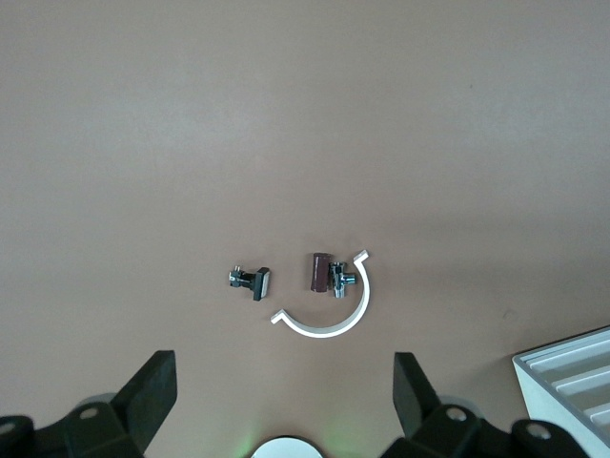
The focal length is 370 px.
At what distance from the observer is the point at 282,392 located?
2.203 feet

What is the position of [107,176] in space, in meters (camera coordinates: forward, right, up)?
(0.606, -0.332, 0.094)

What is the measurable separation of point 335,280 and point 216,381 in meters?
0.29

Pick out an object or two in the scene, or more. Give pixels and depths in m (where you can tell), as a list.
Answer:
- white C-shaped ring [329,325]
- small black clip [253,281]: 0.610 m

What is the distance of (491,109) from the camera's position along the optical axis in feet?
1.88

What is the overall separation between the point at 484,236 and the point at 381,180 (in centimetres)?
19.6

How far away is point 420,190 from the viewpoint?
1.967 ft

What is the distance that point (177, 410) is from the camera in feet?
2.24

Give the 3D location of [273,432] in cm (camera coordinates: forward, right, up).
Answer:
(68.8, -6.5, -37.3)

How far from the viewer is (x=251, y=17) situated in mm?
557

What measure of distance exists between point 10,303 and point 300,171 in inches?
22.27

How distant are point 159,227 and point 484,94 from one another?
0.56 metres

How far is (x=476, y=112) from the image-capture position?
0.57 metres

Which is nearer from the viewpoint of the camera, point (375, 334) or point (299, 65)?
point (299, 65)

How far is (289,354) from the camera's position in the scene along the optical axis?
2.156 ft

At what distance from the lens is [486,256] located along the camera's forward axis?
24.29 inches

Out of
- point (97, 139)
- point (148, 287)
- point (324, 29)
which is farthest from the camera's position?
point (148, 287)
